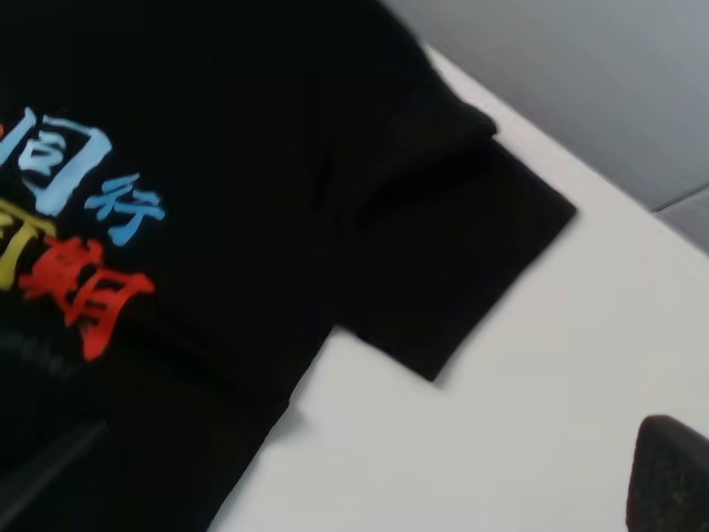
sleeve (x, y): column 465, row 266
